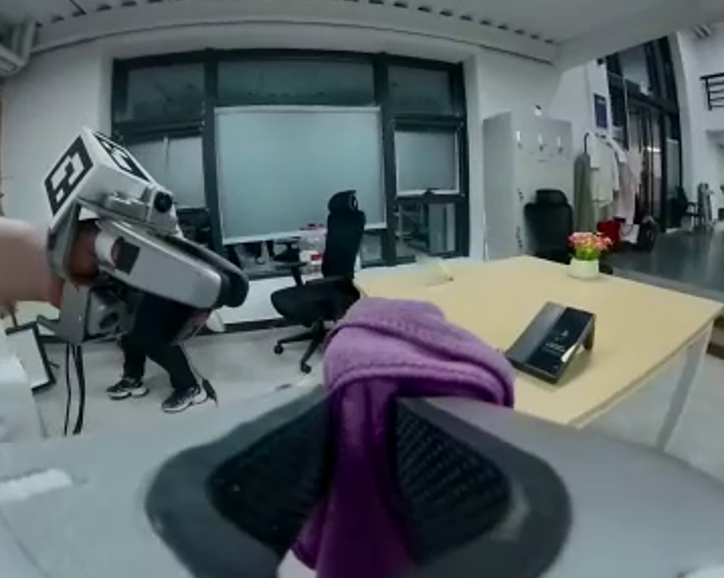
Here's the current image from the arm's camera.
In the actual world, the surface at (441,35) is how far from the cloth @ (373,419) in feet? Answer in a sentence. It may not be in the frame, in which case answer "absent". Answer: The estimated distance from the cloth @ (373,419) to the surface at (441,35) is 10.6 ft.
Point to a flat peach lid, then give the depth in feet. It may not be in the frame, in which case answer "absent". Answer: absent
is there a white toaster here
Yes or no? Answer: no
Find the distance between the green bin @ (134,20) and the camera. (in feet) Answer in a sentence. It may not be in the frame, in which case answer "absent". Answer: absent
